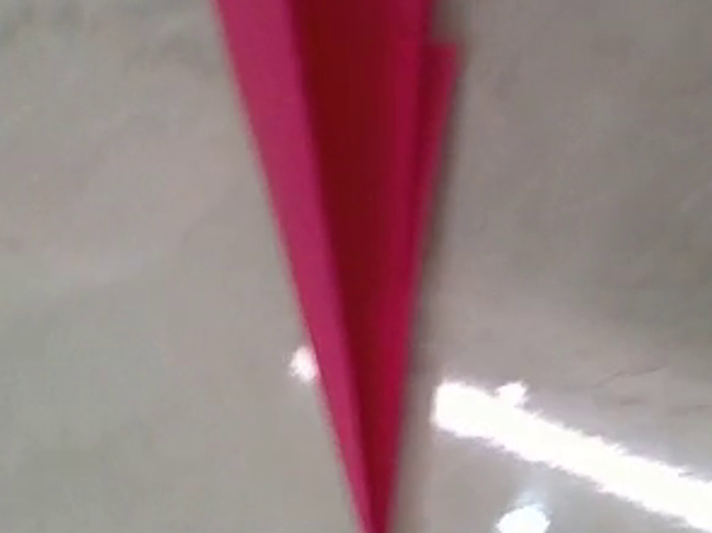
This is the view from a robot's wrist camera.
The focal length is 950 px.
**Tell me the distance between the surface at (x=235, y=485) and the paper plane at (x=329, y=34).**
Just about 3.4in.

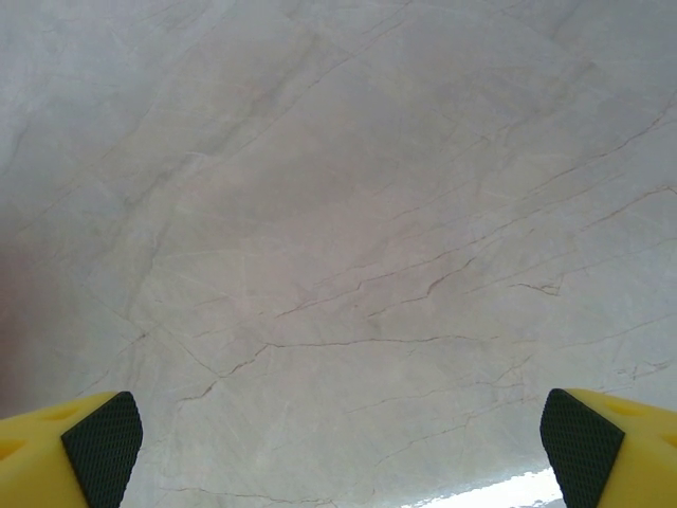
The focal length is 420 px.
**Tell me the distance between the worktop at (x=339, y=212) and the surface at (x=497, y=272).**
Just about 3.3in.

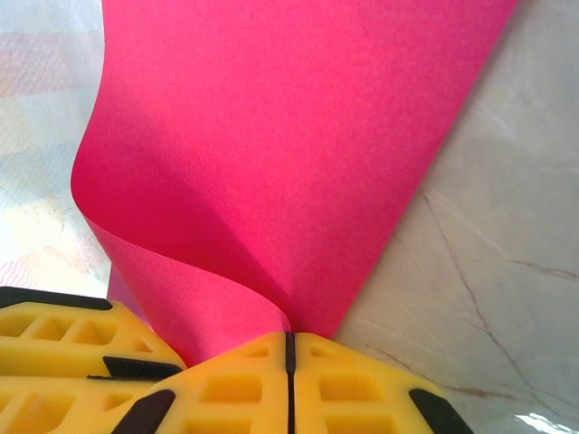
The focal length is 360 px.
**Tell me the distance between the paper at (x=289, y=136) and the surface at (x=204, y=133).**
Just about 1.0in.

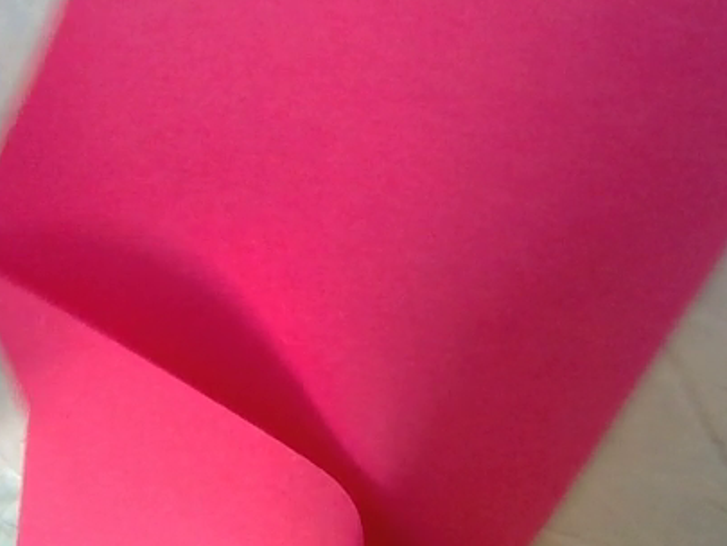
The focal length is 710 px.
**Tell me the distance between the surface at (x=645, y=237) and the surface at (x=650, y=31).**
Just about 0.7in.

